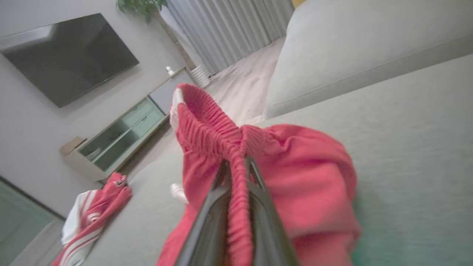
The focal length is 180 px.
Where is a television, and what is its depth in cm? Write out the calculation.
Location: (71, 54)
Edge pixels: (51, 24), (89, 90)
Size in pixels = √((89 - 51)² + (90 - 24)²) = 76 px
Real size ≈ 75.9 cm
Distance = focal length × real size / size in pixels = 180 × 75.9 / 76 = 179.8 cm
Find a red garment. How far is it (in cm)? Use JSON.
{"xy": [303, 160], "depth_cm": 12.2}
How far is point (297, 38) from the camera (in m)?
0.79
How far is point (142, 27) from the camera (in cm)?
278.2
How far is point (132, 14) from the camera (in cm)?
267.1
